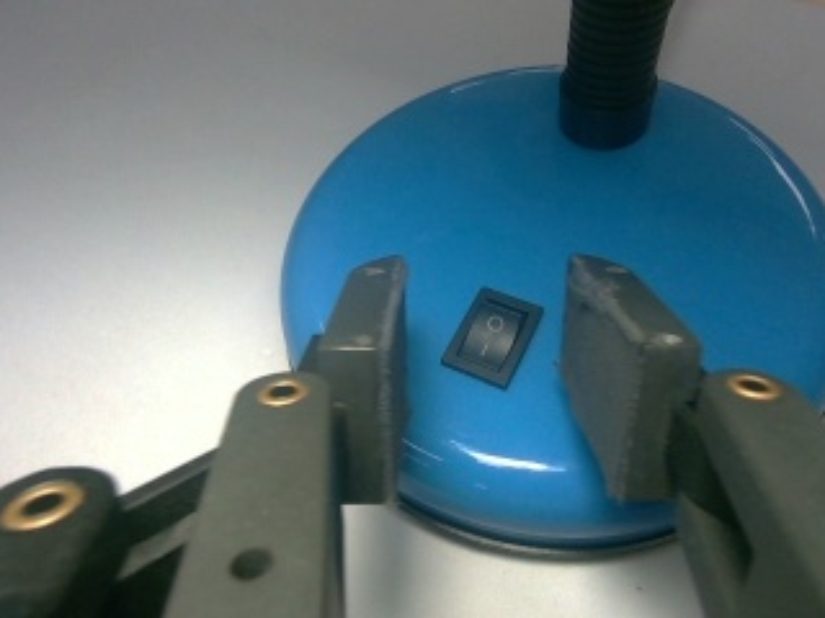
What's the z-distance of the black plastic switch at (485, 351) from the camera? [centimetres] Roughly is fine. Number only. 12
